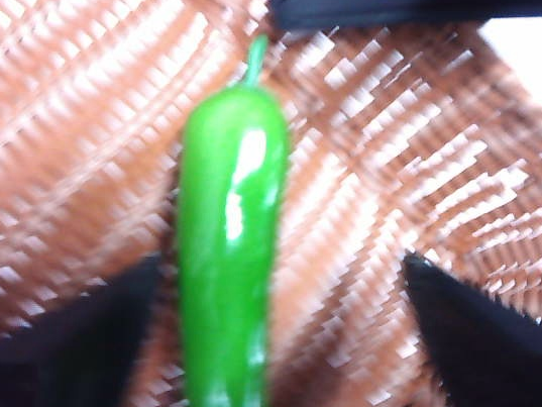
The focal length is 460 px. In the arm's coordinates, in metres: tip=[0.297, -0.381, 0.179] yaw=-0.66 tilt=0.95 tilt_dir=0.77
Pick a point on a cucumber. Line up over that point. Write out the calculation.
Cucumber: pixel (229, 253)
Where the gripper would land: (281, 266)
Gap right in the picture ≈ -0.016 m
Gap up in the picture ≈ -0.001 m
Picture right, in the arm's axes = (cos(yaw), sin(yaw)) = (cos(-0.66), sin(-0.66)) = (0.790, -0.613)
Picture up, in the arm's axes = (-sin(yaw), cos(yaw)) = (0.613, 0.790)
Move = gap right × picture right + gap up × picture up = -0.016 × (0.790, -0.613) + (-0.001) × (0.613, 0.790) = (-0.013, 0.009) m
New position = tip + move = (0.297, -0.381) + (-0.013, 0.009) = (0.284, -0.372) m
Distance to move = √((-0.013)² + 0.009²) = 0.016 m
Already lined up (within 0.02 m)? 0.016 < 0.02, so yes
